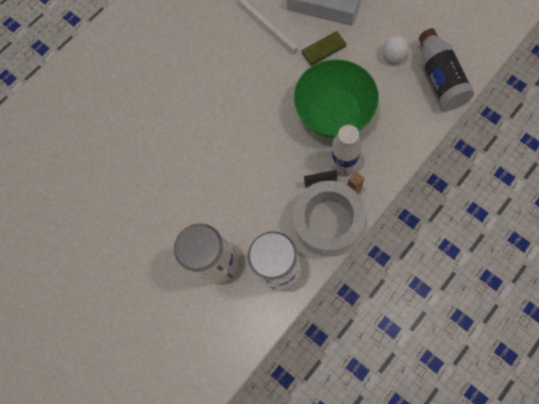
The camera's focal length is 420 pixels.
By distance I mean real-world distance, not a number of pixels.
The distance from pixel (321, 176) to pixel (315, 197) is 4.1 centimeters.
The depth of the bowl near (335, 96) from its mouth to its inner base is 4.5 centimeters.
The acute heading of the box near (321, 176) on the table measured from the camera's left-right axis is 10°.
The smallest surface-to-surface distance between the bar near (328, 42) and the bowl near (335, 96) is 4.5 centimeters.
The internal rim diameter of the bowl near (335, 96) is 13.5 centimeters.
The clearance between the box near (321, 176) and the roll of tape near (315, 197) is 1.3 centimeters.
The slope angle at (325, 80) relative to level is 53°.
